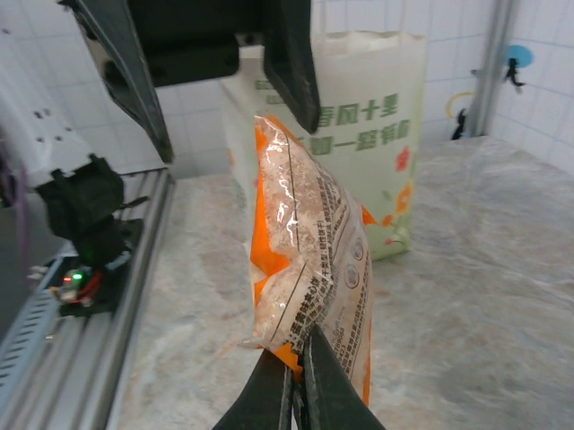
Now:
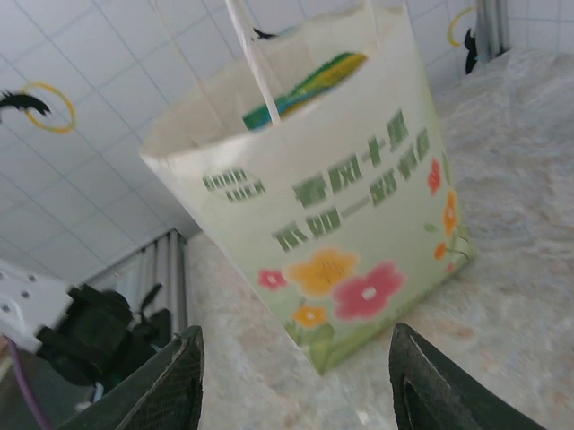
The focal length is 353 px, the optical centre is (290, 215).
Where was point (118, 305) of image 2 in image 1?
[117, 186]
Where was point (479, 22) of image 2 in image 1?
[472, 107]
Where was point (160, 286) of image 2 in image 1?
[146, 199]
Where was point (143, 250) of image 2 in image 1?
[131, 174]
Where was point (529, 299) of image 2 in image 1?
[436, 285]
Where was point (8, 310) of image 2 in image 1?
[41, 141]
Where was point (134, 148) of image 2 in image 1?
hidden
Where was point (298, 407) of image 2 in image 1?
[237, 309]
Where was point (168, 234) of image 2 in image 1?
[159, 170]
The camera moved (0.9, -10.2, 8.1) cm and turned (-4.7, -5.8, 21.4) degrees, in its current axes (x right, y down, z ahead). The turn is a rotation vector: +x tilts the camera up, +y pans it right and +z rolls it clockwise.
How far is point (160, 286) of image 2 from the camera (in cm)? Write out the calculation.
In image 1: (146, 199)
Lens distortion: small
With the camera's turn undone = (146, 199) rotated by (4.7, 5.8, -21.4) degrees = (184, 217)
Disparity in y = 217 − 286 = -69 px
Pixels from centre = 217 − 215 = 2 px
Depth = (focal length × move down − pixels from centre × move ahead) / disparity = (353 × (-10.2) − 2 × 8.1) / (-69) = (-3600.6 − 16.2) / (-69) = -3616.8 / (-69) = 52.4 cm
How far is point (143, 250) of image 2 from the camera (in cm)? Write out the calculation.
In image 1: (131, 174)
Lens distortion: small
With the camera's turn undone = (131, 174) rotated by (4.7, 5.8, -21.4) degrees = (162, 200)
Disparity in y = 200 − 250 = -50 px
Pixels from centre = 200 − 215 = -15 px
Depth = (focal length × move down − pixels from centre × move ahead) / disparity = (353 × (-10.2) − (-15) × 8.1) / (-50) = (-3600.6 − (-121.5)) / (-50) = -3479.1 / (-50) = 69.6 cm
